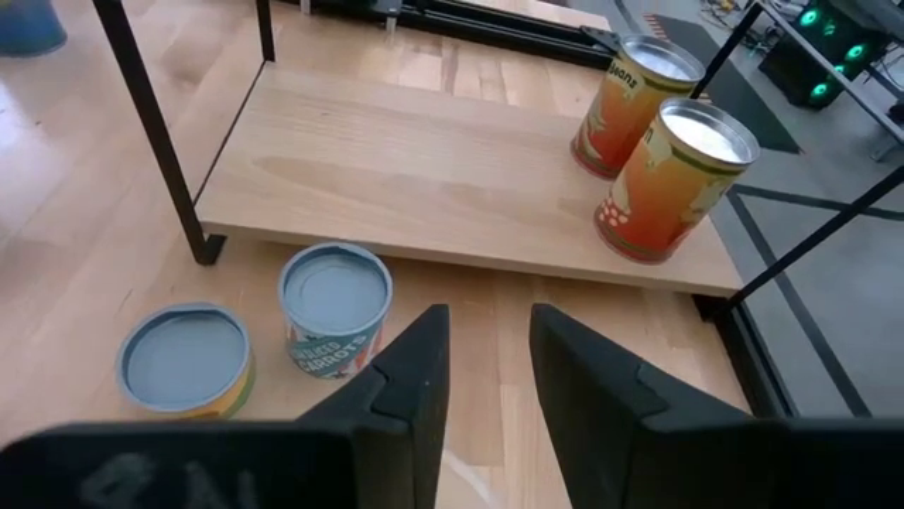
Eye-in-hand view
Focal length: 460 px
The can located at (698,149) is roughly 6.7 cm across.
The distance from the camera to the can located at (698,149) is 27.7 cm.
